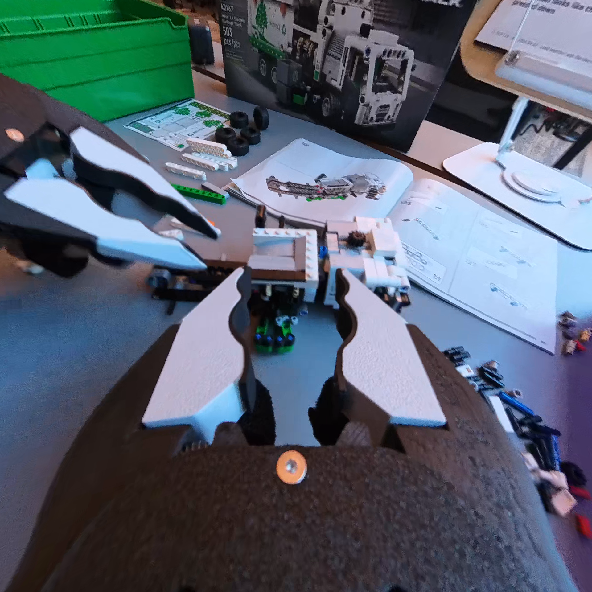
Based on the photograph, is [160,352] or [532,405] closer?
[160,352]

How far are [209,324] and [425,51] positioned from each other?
17.16 inches

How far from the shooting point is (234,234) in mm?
271

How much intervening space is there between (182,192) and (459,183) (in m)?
0.387

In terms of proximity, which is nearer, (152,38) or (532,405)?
(532,405)

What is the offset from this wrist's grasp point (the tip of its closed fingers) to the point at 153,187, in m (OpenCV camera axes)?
(-0.097, -0.060, 0.019)

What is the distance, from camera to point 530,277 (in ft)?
0.879

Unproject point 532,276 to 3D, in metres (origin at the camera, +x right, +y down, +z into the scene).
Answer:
(0.256, -0.021, 0.269)

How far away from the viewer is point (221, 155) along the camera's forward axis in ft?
1.111

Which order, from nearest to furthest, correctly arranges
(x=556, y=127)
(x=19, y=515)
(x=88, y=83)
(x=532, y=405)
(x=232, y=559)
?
(x=232, y=559) < (x=19, y=515) < (x=532, y=405) < (x=88, y=83) < (x=556, y=127)

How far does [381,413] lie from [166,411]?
0.180ft

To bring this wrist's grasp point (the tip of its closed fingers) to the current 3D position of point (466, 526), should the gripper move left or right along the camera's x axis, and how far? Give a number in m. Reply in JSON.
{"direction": "right", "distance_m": 0.030}

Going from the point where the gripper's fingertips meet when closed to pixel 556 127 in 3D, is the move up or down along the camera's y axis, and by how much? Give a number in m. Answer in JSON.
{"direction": "up", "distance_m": 1.592}

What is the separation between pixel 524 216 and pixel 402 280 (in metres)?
0.295

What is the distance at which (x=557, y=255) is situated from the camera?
0.963ft

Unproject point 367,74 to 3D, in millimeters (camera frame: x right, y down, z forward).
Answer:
(102, -317, 356)

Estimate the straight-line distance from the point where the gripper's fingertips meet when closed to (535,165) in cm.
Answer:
50.1

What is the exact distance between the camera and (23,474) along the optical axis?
14.7 centimetres

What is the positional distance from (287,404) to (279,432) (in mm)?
18

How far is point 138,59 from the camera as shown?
14.20 inches

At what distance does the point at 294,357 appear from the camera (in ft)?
0.656

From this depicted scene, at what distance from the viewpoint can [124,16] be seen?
1.491 ft

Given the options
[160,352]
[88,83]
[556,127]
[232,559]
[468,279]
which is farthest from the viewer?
[556,127]

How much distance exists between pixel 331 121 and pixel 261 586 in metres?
0.517

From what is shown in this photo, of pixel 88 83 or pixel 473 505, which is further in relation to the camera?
pixel 88 83

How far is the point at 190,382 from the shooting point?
2.80 inches

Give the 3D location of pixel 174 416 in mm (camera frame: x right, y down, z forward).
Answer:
(-31, 30, 63)
